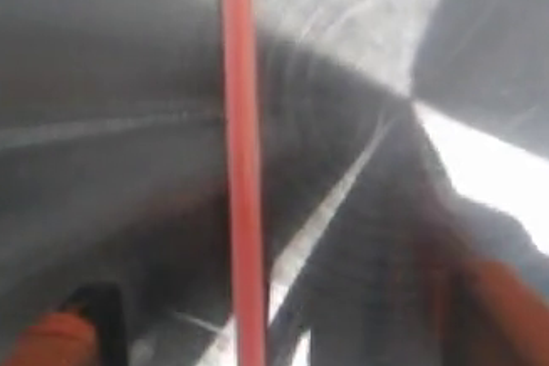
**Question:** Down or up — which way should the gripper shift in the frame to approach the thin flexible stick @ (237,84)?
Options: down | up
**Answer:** up

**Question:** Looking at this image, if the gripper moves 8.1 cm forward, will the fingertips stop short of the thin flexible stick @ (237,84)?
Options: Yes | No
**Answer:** No

